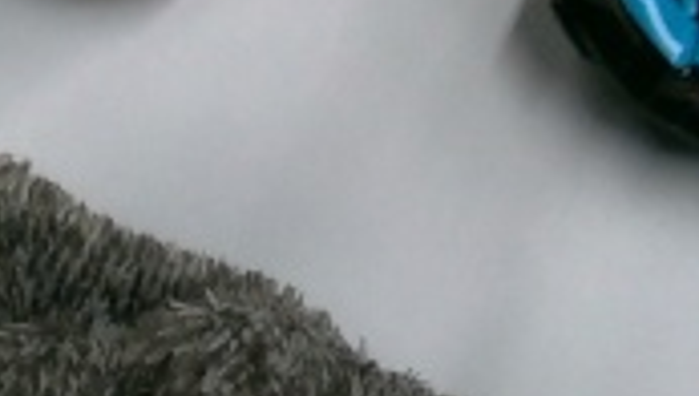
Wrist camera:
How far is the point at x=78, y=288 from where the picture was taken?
About 0.141 meters.
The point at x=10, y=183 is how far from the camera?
About 0.144 meters.
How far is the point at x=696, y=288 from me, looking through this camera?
About 0.186 meters.
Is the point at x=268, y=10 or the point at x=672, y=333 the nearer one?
The point at x=672, y=333.
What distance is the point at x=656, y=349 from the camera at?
About 0.177 meters.
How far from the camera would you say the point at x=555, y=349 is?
About 0.174 meters.
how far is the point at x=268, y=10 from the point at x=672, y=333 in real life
About 0.113 meters.
